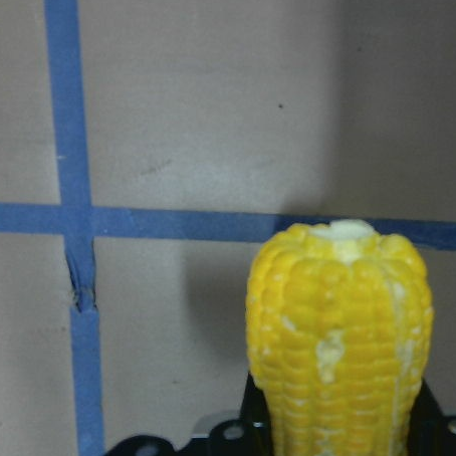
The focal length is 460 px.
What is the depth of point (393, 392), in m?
0.13
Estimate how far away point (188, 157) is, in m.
0.17
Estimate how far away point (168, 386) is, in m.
0.19
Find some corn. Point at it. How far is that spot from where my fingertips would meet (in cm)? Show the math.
Where the fingertips would meet: pixel (330, 388), depth ≈ 16.0 cm
Corn: pixel (339, 312), depth ≈ 12.8 cm
Forward = object depth - fingertip depth = 12.8 - 16.0 = -3.2 cm
Right of the fingertips ≈ 0.0 cm
Down from the fingertips ≈ -3.3 cm
Distance = √(forward² + right² + down²) = √((-3.2)² + 0.0² + (-3.3)²) = 4.6 cm
